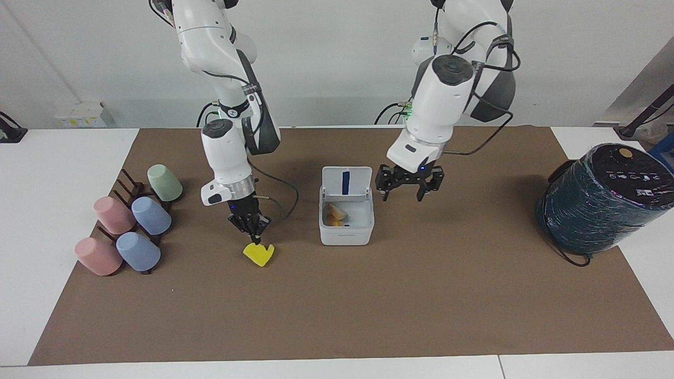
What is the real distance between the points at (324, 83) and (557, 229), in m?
1.353
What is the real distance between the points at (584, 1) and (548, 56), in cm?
28.0
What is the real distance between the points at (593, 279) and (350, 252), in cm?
69.3
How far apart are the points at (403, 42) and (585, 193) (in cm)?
115.1
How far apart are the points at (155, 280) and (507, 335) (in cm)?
93.9
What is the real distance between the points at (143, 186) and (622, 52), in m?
2.413
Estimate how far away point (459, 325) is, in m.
0.831
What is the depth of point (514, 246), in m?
0.966
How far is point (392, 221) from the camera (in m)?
1.009
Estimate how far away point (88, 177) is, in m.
1.081
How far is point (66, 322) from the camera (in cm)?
81.3
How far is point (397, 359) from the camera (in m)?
0.782
